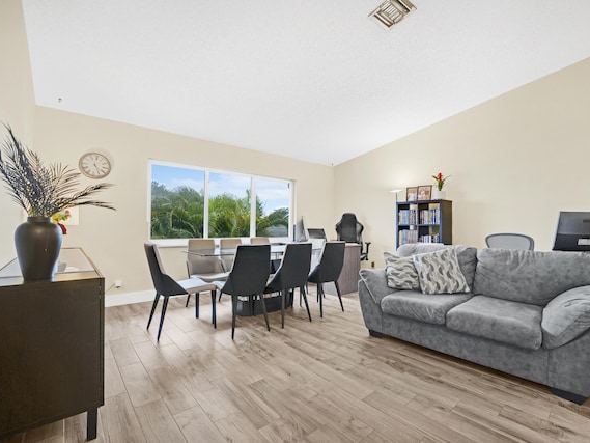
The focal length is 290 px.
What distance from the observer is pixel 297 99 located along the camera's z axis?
153 inches

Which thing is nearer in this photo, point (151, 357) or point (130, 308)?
point (151, 357)

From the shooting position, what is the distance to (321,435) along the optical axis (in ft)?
4.95

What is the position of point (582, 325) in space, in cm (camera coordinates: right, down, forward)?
(175, 63, 166)

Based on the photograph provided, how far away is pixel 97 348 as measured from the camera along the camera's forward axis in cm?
154

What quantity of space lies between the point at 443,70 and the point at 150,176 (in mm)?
4275

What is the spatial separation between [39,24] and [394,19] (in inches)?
120

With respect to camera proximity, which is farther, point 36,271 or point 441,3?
point 441,3

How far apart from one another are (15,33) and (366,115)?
3.93m

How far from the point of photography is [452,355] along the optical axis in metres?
2.26

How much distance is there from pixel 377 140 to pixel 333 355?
433 cm

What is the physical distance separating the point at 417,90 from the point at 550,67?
1.72m

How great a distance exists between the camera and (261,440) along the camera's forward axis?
4.88ft

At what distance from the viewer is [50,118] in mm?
3655

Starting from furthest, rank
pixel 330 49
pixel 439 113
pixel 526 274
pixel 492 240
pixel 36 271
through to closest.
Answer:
1. pixel 439 113
2. pixel 492 240
3. pixel 330 49
4. pixel 526 274
5. pixel 36 271

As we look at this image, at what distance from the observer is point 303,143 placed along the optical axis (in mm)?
5345

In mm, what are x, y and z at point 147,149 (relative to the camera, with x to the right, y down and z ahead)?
(-2131, -1046, 4308)

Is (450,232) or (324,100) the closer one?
(324,100)

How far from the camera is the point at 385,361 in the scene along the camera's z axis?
230 centimetres

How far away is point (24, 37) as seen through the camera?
2.43m

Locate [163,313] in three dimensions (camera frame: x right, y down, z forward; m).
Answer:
(-1.25, 0.89, 2.83)

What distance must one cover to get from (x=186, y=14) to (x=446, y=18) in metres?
2.39

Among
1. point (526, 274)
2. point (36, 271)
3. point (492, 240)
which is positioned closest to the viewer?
point (36, 271)
